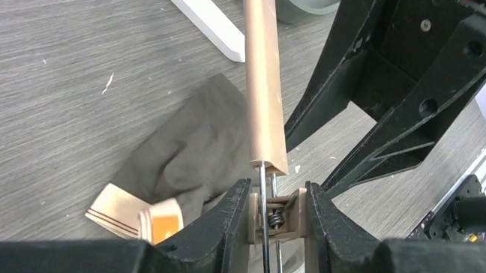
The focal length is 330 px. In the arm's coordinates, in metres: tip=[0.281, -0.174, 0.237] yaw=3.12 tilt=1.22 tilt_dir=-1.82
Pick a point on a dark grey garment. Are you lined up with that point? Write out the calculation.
Dark grey garment: at (187, 163)
Spot straight below the gripper: (274, 189)
Gap right in the image ≈ 0.018 m (as if seen from straight overhead; perspective puts the point's pixel left of the landing spot)
Gap up in the image ≈ 0.062 m
Image right, in the arm's axes = (cos(yaw), sin(yaw)) = (cos(3.12), sin(3.12)) = (-1.000, 0.022)
Image up, in the arm's axes = (-sin(yaw), cos(yaw)) = (-0.022, -1.000)
Move = gap right · image right + gap up · image up = 0.018 · (-1.000, 0.022) + 0.062 · (-0.022, -1.000) = (-0.019, -0.062) m
New position = tip + move = (0.281, -0.174) + (-0.019, -0.062) = (0.262, -0.236) m
Distance to move = √((-0.019)² + (-0.062)²) = 0.065 m
Lined up (within 0.02 m)? 0.065 ≥ 0.02, so no
